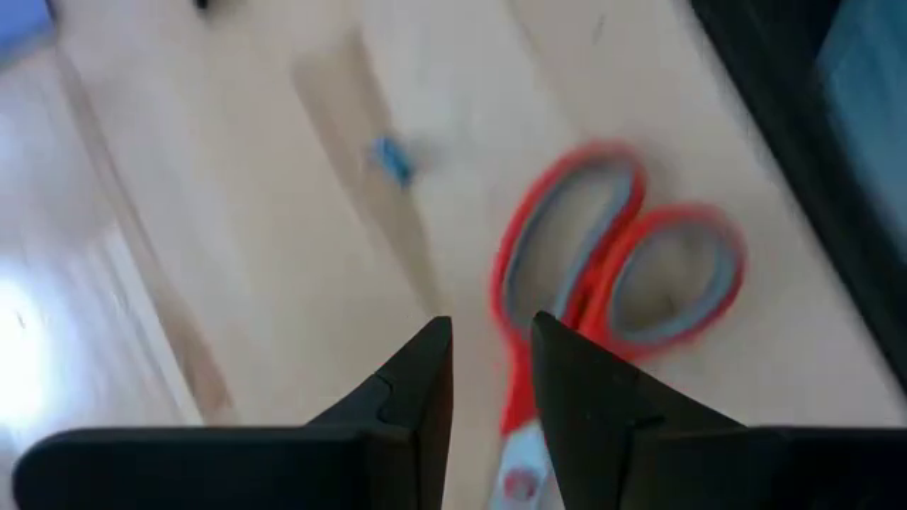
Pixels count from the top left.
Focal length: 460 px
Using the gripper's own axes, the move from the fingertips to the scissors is 0.05 m to the right, 0.01 m up and 0.05 m forward.
